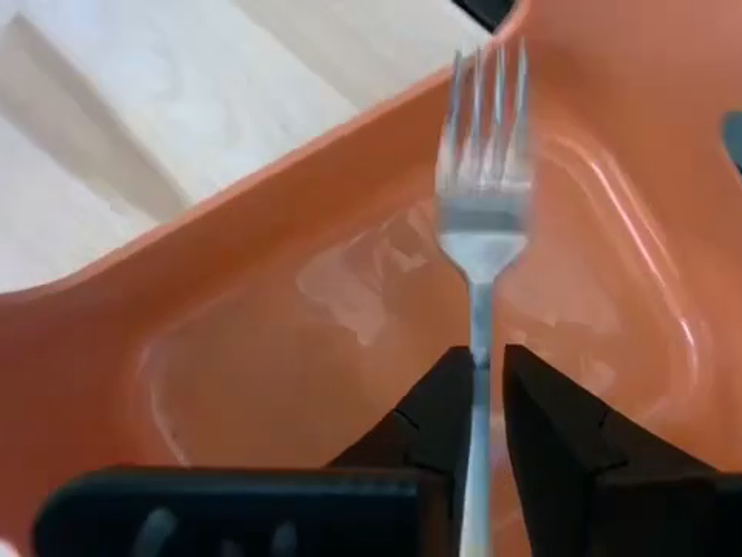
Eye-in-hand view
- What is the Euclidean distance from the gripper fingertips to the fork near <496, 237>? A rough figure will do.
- 3 centimeters
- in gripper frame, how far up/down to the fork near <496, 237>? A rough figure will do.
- up by 3 centimeters
